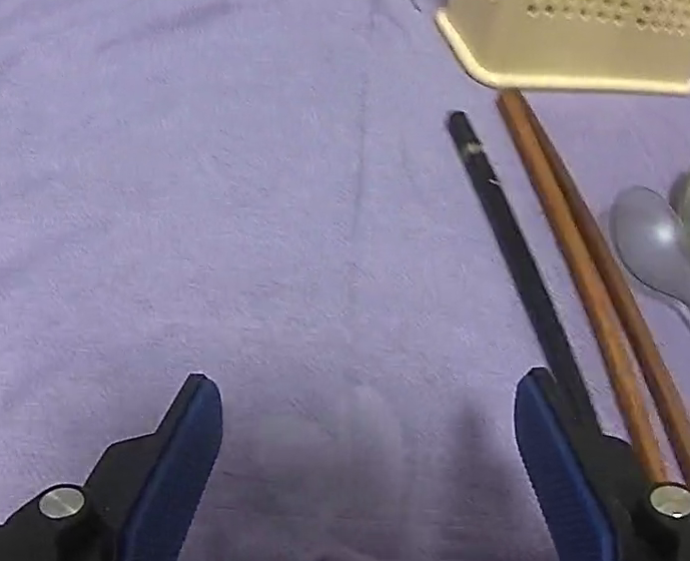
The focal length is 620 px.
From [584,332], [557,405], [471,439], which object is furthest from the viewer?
[584,332]

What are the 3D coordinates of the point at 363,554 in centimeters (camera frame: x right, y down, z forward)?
(0.4, 6.3, 13.0)

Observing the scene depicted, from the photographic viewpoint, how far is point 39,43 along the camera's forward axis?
0.23m

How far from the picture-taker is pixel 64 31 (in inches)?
9.13

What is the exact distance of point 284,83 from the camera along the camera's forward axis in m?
0.23

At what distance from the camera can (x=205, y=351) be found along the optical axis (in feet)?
0.51

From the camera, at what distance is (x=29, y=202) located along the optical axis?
17.5 centimetres

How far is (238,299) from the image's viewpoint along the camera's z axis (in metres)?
0.17

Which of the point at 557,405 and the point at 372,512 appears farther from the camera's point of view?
the point at 372,512

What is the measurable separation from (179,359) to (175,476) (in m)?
0.06

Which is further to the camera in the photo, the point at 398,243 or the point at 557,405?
the point at 398,243

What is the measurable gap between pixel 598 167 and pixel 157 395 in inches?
7.06

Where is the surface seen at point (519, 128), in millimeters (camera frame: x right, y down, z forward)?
(66, -57, 221)

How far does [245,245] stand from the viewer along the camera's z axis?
17.8cm

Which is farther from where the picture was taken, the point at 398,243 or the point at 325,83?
the point at 325,83

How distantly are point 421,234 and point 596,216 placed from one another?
0.07 meters

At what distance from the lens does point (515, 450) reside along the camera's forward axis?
150 millimetres

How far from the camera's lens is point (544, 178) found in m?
0.21

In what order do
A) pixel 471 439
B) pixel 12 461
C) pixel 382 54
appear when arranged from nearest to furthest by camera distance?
pixel 12 461
pixel 471 439
pixel 382 54

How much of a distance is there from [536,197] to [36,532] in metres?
0.19

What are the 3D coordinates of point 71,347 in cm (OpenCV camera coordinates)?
(-7.2, 1.9, 15.0)

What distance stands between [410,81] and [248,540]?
0.597 ft

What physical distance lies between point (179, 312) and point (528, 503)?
4.05 inches
